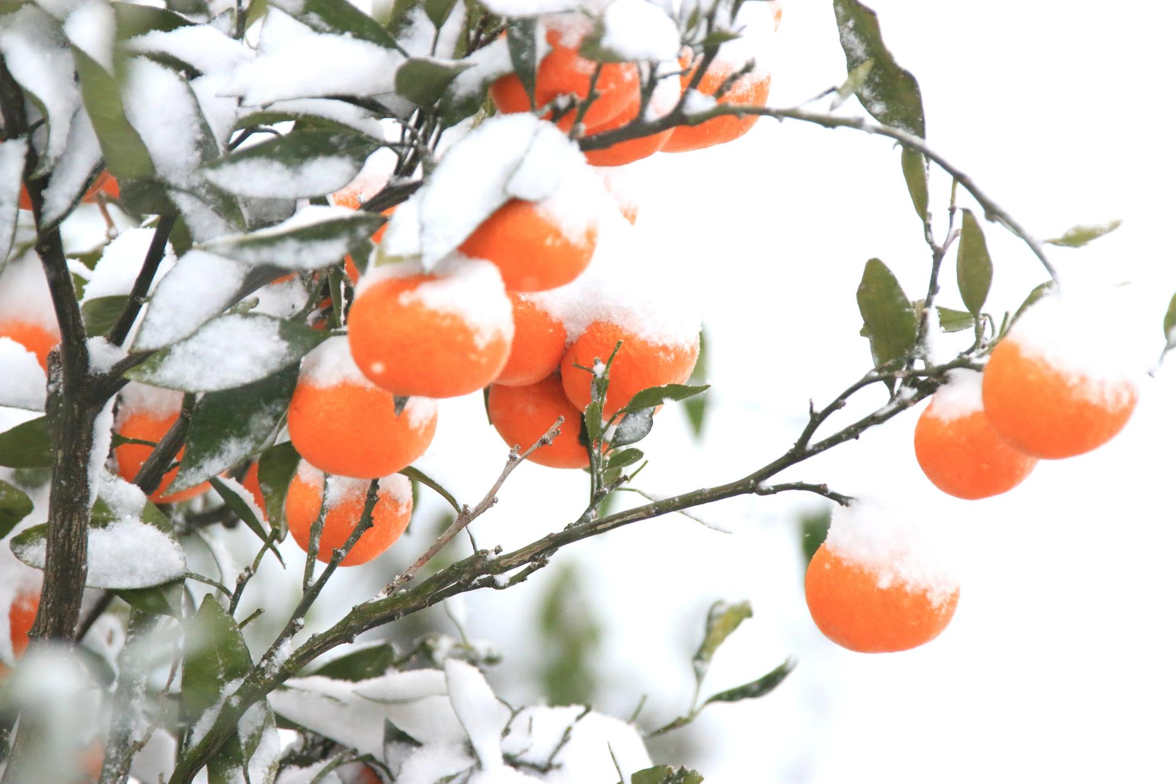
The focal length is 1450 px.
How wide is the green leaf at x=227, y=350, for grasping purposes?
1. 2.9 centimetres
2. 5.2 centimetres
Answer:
1
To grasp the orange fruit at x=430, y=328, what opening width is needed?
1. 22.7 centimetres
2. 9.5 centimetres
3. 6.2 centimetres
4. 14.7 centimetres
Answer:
3
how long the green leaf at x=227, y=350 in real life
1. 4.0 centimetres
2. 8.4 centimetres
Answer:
2
